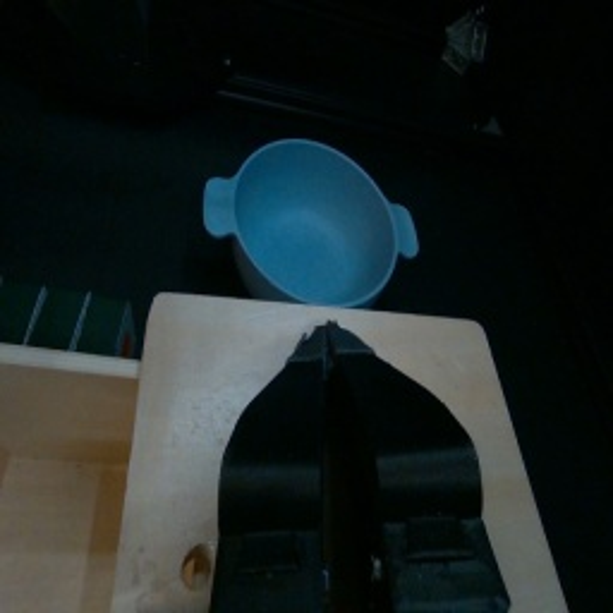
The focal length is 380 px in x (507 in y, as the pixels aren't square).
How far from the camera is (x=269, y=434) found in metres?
0.080

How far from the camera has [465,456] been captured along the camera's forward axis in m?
0.073

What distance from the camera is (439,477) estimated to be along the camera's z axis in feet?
0.235

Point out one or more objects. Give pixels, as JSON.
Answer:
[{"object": "blue bowl", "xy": [314, 221]}]

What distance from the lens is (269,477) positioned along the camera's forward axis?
0.072m

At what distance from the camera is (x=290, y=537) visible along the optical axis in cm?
7.1

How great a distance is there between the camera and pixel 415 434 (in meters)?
0.078

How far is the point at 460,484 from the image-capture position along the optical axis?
0.072 meters

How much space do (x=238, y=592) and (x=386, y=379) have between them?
0.053 m

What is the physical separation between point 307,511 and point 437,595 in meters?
0.025

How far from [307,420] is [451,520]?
0.108ft

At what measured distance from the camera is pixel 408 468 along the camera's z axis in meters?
0.072

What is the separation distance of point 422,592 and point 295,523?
24mm

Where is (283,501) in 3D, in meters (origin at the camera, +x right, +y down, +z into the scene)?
(-0.005, 0.028, 0.071)

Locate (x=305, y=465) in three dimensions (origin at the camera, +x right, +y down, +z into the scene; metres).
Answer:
(-0.001, 0.024, 0.073)
